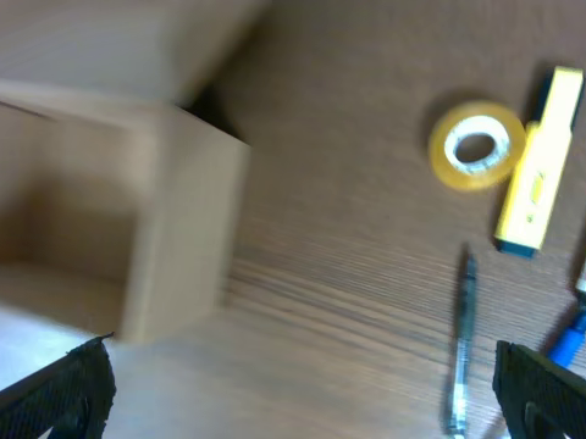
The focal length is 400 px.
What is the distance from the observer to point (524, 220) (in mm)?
240

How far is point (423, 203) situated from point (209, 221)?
0.491ft

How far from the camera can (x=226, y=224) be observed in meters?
0.307

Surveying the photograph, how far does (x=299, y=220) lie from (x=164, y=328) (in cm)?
11.8

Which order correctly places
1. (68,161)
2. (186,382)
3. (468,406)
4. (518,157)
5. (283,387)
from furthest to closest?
(68,161) > (186,382) > (283,387) > (468,406) > (518,157)

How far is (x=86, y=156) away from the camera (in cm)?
34.8

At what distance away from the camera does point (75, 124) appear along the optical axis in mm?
351

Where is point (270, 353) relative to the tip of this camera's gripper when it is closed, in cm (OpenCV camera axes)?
(-2.0, 6.8, 20.8)

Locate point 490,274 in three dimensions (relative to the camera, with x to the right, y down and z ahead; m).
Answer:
(0.132, 0.037, 0.259)

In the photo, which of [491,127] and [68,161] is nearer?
[491,127]

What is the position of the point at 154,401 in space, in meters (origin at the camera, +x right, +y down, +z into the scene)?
(-0.115, 0.152, 0.332)

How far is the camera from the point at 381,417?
0.280 m

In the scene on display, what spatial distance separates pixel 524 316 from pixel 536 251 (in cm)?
4.3

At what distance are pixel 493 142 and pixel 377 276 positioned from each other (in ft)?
0.390

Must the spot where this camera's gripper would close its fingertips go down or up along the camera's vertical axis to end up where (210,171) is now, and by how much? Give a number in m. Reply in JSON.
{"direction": "up", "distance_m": 0.067}

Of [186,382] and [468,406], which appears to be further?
[186,382]

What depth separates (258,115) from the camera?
0.304 meters

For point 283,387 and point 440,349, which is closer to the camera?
point 440,349

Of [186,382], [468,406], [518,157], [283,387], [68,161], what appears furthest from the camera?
[68,161]

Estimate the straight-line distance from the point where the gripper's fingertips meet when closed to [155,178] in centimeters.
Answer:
15.3

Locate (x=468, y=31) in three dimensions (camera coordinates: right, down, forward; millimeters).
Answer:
(119, -128, 262)

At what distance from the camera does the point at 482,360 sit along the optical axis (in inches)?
10.28

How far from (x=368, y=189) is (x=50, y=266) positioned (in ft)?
0.942

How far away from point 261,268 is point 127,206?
129mm

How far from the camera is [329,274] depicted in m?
0.290

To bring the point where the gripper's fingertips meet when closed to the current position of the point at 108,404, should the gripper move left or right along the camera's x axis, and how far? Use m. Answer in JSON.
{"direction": "left", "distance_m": 0.047}

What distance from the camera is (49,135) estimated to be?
0.359 m
